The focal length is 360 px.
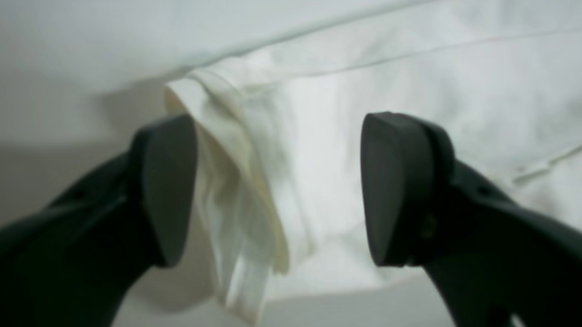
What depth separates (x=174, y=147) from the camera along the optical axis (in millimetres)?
101

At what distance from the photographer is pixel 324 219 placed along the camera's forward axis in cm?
18.5

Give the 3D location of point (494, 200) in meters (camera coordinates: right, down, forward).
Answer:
(0.041, 0.008, 0.073)

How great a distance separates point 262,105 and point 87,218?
4.43 inches

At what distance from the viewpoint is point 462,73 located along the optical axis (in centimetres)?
19.1

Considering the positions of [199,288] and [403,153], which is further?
[199,288]

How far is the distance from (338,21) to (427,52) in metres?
0.050

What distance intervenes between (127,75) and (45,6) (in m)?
0.050

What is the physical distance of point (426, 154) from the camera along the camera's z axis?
81 millimetres

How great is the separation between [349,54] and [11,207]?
186 mm

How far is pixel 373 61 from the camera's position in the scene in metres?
0.186

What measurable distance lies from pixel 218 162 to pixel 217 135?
0.014 m

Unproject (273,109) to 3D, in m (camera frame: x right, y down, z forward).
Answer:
(-0.009, -0.027, 0.174)

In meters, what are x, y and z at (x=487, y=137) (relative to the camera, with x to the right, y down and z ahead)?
(0.106, -0.014, 0.193)

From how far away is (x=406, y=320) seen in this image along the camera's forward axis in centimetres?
19.9

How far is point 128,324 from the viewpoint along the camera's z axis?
0.185 meters

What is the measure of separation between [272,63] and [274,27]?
19 millimetres

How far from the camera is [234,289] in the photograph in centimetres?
18.6

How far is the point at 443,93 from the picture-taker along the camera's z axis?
0.625 feet

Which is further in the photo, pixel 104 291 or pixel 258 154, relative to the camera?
pixel 258 154

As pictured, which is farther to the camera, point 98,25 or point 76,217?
point 98,25
